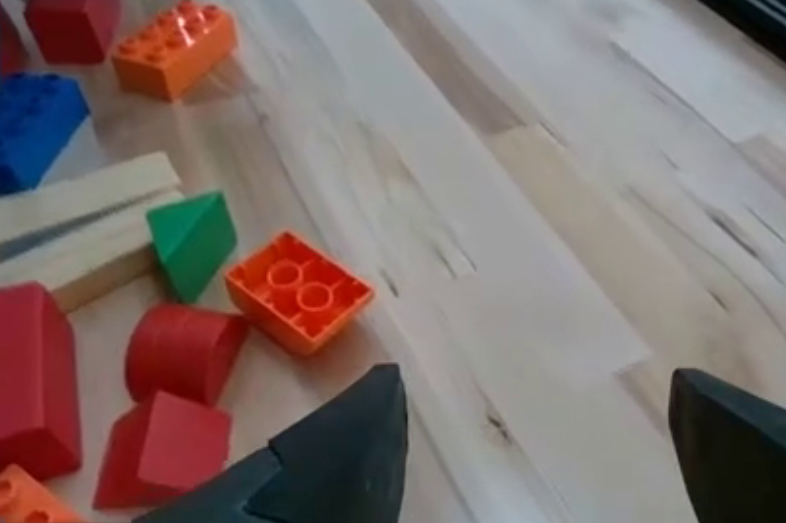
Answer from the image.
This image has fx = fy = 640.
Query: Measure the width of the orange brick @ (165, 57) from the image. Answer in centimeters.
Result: 3.6
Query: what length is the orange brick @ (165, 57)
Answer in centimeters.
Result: 6.7
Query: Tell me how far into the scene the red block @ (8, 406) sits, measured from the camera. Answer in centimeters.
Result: 19.0
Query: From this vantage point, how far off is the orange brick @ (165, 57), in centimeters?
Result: 32.5
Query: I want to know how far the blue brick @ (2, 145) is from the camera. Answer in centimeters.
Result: 26.8
